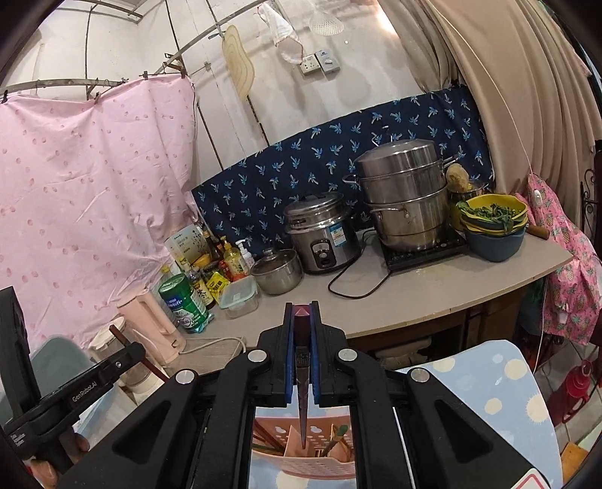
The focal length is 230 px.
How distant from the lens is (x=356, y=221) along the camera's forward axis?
1.037 metres

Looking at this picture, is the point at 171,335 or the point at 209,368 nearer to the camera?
the point at 209,368

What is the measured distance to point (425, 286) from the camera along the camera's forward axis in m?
0.574

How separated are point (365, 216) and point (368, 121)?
0.423 meters

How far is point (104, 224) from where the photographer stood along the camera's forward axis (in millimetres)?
597

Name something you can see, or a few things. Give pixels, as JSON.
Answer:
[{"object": "light blue patterned cloth", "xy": [501, 380]}, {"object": "pink basket", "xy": [290, 465]}]

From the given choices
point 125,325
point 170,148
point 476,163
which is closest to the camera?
point 125,325

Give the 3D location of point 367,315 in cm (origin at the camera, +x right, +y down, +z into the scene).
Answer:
(16.7, 16.1, 57.0)

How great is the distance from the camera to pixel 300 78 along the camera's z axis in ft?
2.883

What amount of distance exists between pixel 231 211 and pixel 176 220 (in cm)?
28.5

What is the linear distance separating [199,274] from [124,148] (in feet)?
2.193

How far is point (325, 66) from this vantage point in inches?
31.83

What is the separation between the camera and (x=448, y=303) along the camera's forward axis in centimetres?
47.8

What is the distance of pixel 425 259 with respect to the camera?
2.109 ft

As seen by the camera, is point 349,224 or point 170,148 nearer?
point 349,224

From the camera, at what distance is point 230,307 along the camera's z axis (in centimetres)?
75.8

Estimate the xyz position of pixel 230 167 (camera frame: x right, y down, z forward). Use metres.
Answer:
(-0.339, -0.403, 1.012)

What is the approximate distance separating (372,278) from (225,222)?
2.641 feet
